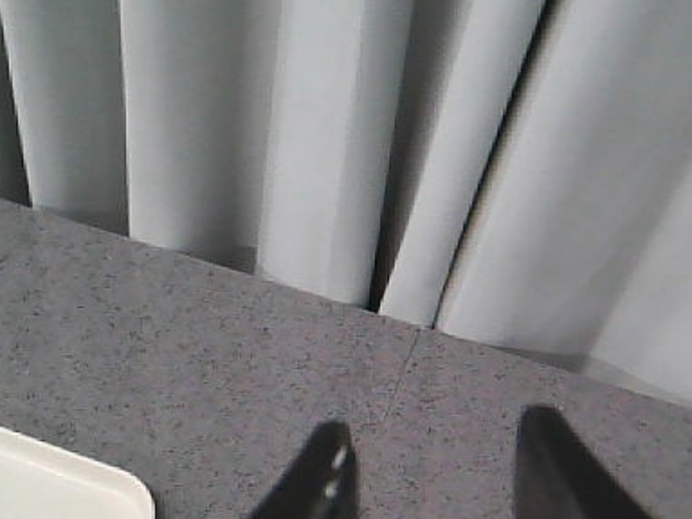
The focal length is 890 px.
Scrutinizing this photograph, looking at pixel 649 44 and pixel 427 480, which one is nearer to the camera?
pixel 649 44

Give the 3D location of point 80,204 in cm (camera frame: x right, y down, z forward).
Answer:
(-20.7, -4.4, 72.2)

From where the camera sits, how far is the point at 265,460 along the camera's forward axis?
1.799 feet

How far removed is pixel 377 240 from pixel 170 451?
7.97 inches

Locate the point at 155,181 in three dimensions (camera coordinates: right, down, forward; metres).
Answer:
(-0.133, -0.056, 0.642)

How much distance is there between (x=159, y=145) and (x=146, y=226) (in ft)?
0.261

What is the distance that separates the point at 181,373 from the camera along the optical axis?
0.591 metres

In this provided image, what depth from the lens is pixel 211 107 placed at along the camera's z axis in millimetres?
611

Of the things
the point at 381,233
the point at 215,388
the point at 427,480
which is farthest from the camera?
the point at 381,233

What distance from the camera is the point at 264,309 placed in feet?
2.098

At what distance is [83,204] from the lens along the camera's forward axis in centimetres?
72.4

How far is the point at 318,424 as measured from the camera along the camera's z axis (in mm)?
570

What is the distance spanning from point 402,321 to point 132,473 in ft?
0.694

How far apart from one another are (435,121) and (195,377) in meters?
0.226

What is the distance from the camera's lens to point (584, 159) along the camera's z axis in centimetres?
52.2

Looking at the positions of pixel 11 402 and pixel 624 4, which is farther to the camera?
pixel 11 402

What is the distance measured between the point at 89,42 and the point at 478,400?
36.3 cm

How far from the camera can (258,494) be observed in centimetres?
53.1

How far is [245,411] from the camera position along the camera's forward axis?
0.574 m

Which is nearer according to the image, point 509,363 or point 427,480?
point 427,480

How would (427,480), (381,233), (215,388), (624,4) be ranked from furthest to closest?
(381,233), (215,388), (427,480), (624,4)

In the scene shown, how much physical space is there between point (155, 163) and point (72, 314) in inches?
4.57

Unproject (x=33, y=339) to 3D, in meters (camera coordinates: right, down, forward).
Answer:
(-0.201, 0.052, 0.602)
